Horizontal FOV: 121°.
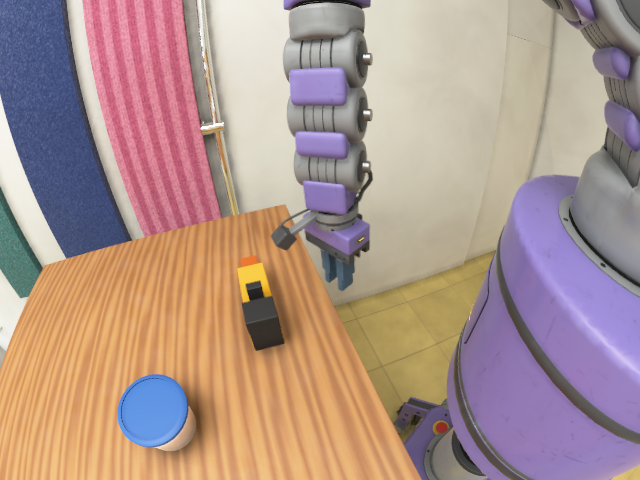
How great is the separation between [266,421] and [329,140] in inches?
14.92

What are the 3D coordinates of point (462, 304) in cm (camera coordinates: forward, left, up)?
(150.4, -77.8, -35.2)

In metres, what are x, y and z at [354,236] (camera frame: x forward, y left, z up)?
(0.416, -0.048, 0.005)

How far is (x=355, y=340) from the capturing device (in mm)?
1383

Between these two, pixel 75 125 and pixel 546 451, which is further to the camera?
pixel 75 125

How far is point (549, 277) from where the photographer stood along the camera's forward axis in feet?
0.545

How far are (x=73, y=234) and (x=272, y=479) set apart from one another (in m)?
1.056

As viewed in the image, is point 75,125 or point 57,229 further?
point 57,229

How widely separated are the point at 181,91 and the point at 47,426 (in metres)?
0.887

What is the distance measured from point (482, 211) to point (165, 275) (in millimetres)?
1616

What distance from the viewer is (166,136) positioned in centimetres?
80.9

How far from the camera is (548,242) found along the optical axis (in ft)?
0.638

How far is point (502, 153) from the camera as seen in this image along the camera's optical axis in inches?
53.91

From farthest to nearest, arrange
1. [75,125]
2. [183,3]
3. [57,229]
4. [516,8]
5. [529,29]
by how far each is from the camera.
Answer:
[529,29]
[516,8]
[57,229]
[75,125]
[183,3]

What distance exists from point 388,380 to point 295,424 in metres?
0.966

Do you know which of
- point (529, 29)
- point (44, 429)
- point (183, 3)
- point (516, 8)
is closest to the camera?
point (44, 429)

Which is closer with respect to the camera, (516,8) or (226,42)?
(226,42)

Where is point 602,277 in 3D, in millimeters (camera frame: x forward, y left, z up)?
(157, -213, -28)

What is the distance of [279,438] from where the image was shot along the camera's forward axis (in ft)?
1.135

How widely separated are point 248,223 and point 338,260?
378 millimetres

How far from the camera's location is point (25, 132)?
597 millimetres

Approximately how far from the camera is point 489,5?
0.859 meters

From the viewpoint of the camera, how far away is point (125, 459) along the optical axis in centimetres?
29.4
